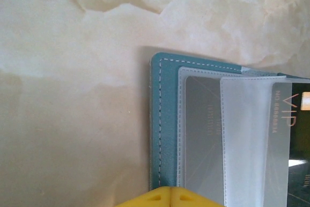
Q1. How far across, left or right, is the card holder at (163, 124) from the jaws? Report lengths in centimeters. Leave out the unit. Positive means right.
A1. -0.3

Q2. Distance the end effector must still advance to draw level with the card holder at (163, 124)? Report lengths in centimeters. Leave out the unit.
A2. 1.1

